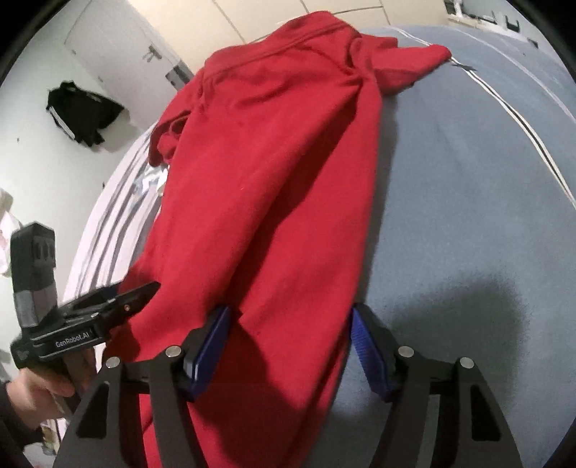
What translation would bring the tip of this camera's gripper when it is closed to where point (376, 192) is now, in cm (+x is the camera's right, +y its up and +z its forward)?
(5.5, 7.3, 0.4)

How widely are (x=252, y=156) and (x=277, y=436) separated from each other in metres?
0.17

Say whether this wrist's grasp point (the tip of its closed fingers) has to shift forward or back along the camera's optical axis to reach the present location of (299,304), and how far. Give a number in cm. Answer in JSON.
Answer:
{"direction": "back", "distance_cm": 2.5}

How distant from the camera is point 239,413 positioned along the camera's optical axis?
0.08 meters

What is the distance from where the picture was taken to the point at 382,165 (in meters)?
0.14

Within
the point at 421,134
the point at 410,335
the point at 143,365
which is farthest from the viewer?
the point at 421,134

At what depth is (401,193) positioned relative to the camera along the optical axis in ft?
0.41

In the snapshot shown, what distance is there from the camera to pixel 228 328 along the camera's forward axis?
0.333 ft

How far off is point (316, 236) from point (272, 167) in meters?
0.05

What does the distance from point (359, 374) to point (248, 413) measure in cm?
5.6

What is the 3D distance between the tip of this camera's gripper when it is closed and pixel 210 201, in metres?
0.09

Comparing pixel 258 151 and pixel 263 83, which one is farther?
pixel 263 83

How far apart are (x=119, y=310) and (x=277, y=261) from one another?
0.357ft

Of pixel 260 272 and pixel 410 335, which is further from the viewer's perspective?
pixel 260 272

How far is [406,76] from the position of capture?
0.16 meters

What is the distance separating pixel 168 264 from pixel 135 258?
5.67 inches

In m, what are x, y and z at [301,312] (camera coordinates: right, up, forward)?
(0.006, -0.030, 0.103)

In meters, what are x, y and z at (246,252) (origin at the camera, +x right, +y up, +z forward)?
(-0.023, -0.002, 0.119)

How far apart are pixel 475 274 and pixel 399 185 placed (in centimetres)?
7.3

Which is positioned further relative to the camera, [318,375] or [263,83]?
[263,83]

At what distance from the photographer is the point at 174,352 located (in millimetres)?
67

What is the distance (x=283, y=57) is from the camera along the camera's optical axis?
169mm

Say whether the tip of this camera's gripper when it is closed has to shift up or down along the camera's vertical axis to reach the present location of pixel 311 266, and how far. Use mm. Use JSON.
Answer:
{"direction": "up", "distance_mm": 28}

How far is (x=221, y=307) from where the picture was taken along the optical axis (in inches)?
4.12

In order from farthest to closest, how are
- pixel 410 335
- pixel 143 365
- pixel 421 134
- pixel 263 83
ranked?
pixel 263 83
pixel 421 134
pixel 410 335
pixel 143 365

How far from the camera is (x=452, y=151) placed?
11.9 cm

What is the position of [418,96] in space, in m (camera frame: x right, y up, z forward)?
(0.133, 0.156, 0.157)
